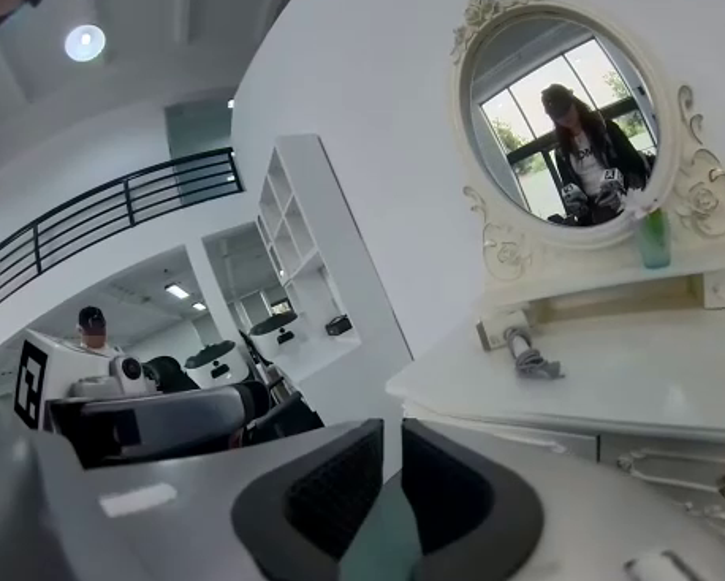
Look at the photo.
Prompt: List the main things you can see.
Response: There is a dressing table with an ornate mirror, a bluish-green vase, a grey and white object on the tabletop, white shelves, a black railing, robotic equipment, people in caps and the gripper's dark jaws.

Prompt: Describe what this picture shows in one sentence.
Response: A gripper with dark jaws is in front of a cream vanity in a bright white room, with a person in a cap reflected in the vanity's mirror and robotic equipment off to the left.

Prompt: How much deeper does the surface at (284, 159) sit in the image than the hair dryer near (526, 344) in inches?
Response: It's 28 inches farther away.

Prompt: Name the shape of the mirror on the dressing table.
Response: Round or oval.

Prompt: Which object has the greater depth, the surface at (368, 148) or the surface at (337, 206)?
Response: the surface at (337, 206)

